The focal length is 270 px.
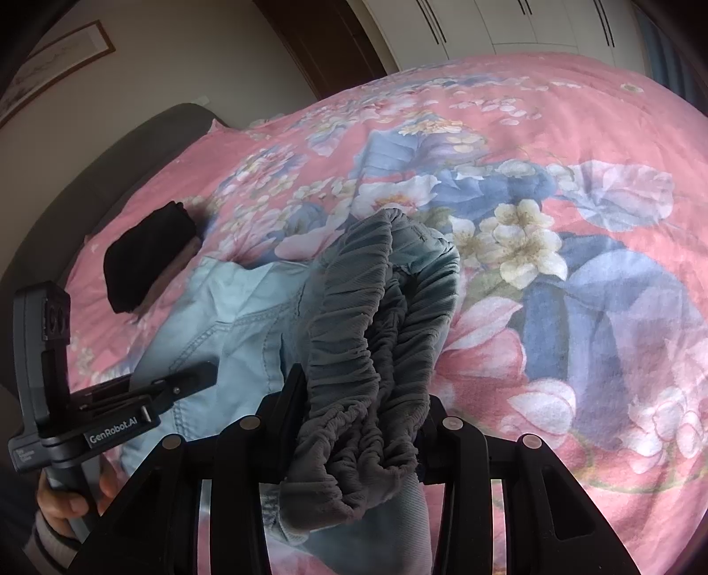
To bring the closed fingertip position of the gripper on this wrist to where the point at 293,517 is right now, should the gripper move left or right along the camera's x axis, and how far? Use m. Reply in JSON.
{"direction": "left", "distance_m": 0.019}

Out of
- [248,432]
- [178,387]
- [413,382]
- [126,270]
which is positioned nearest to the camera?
[248,432]

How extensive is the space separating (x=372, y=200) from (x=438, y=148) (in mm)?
106

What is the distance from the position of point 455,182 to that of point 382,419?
0.199 m

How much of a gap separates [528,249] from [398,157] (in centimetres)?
19.1

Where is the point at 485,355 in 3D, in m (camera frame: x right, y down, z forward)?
(0.065, 0.026, 0.122)

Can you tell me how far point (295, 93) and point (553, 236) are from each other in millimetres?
3223

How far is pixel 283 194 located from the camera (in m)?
0.358

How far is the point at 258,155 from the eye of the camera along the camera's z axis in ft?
1.994

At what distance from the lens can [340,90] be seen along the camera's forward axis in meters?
2.552

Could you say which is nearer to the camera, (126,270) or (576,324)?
(576,324)

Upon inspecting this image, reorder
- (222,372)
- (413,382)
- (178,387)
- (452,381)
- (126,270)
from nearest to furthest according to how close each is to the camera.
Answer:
(413,382) < (452,381) < (178,387) < (222,372) < (126,270)

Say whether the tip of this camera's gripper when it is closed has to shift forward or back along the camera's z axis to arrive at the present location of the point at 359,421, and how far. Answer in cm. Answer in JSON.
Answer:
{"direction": "back", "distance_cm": 4.5}

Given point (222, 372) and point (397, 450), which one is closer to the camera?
point (397, 450)

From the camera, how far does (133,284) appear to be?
395 mm

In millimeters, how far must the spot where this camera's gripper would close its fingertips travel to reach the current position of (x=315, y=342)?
42

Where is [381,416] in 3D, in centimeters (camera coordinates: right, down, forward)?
(1.0, 3.9, 8.8)

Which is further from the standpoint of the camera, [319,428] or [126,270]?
[126,270]

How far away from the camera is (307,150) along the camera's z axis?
43.2 cm

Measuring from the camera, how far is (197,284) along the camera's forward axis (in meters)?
0.220

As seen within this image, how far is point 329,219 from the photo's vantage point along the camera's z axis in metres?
0.264

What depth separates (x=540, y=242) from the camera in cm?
13.8

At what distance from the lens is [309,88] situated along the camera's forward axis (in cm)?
254.0

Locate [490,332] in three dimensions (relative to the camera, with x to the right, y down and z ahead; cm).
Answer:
(7.0, 1.5, 12.7)

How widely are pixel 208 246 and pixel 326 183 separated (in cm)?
22.9

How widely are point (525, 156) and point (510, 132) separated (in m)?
0.064

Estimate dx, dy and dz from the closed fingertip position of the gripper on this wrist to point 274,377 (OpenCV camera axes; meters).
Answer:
(-0.046, 0.006, 0.018)
